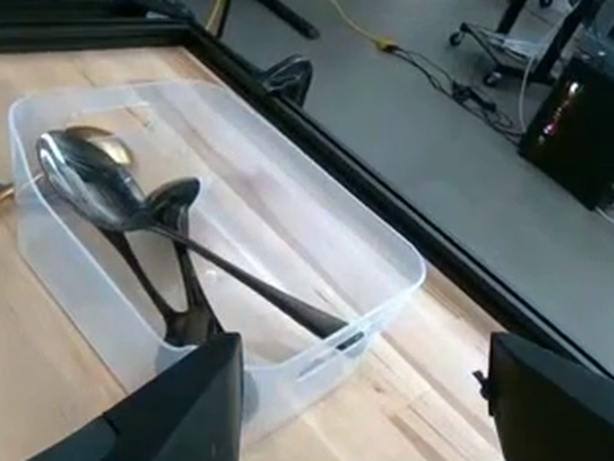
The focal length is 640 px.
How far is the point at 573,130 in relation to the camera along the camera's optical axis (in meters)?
2.83

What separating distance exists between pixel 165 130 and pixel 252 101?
0.345 feet

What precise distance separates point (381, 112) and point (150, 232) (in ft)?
8.28

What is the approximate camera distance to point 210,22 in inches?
104.62

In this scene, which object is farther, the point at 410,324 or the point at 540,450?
the point at 410,324

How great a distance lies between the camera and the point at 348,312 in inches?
15.76

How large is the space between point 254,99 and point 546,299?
6.060 feet

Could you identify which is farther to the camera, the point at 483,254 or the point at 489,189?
the point at 489,189

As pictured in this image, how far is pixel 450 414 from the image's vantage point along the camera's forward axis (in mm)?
363

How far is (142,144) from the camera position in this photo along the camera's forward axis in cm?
46.7

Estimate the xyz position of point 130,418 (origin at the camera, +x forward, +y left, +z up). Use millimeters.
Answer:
(72, 20, -21)

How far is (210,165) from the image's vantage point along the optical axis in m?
0.47

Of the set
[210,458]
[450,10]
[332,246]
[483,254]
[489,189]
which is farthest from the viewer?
[450,10]

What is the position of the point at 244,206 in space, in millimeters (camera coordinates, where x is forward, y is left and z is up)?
(450, 44, 16)

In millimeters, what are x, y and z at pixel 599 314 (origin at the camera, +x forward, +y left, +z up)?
(2204, -1024, -295)

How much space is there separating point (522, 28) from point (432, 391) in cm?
406.4

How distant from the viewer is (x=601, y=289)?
7.699 ft

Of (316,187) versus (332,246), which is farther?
(316,187)

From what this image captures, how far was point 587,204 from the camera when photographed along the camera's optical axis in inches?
113.24

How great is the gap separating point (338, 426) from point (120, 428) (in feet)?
0.90

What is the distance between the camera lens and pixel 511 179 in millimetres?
2784

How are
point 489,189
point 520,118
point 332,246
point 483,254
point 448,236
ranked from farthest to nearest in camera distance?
point 520,118 > point 489,189 > point 483,254 > point 448,236 > point 332,246

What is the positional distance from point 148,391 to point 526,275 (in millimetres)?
2302
